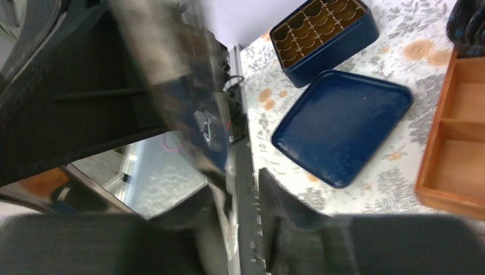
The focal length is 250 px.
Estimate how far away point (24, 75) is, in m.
0.082
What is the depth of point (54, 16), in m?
0.107
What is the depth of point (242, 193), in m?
0.478
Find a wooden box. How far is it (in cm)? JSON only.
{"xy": [450, 183], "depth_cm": 27.8}
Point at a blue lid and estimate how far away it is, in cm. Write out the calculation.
Position in the image: (342, 117)
Edges: (304, 167), (373, 78)
Span in pixels = √((373 - 304)² + (167 - 78)²) = 113 px
True span ≈ 19.0 cm
Distance = focal length · true span / span in pixels = 250 · 19.0 / 113 = 42.0 cm
